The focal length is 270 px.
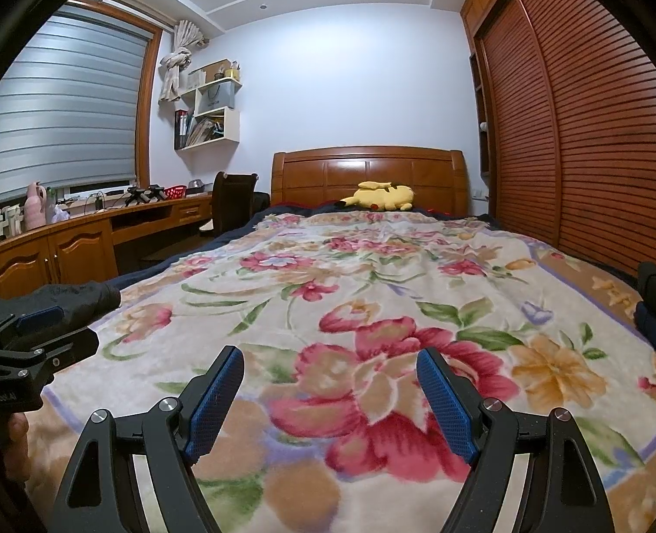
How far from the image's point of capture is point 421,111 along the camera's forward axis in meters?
1.549

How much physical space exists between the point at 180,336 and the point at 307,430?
0.231 m

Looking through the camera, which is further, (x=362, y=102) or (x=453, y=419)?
(x=362, y=102)

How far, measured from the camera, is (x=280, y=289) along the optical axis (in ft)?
1.751

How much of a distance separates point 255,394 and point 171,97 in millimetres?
2130

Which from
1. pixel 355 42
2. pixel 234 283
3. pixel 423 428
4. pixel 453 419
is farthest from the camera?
pixel 355 42

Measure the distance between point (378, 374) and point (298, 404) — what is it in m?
0.088

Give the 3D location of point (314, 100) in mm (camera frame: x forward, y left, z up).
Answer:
(1677, 97, 1151)

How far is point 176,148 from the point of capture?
175.8 centimetres

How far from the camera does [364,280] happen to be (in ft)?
1.867

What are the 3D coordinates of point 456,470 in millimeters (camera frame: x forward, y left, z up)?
(130, -85, -134)

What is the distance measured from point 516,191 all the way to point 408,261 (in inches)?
30.64

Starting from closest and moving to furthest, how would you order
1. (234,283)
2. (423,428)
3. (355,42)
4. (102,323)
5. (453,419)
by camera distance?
(453,419) < (423,428) < (102,323) < (234,283) < (355,42)

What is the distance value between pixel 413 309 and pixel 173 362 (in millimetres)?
343

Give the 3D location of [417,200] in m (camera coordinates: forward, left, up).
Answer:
(1.625, -0.555, 0.412)

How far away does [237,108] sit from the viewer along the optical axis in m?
1.787

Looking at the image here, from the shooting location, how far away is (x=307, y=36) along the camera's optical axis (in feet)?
5.046

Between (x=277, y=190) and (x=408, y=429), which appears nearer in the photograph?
(x=408, y=429)

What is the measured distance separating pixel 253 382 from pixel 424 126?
1.817m

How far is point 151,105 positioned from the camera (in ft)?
4.728

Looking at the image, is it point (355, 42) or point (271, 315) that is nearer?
point (271, 315)

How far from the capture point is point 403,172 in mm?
1635

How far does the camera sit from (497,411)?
0.065 metres
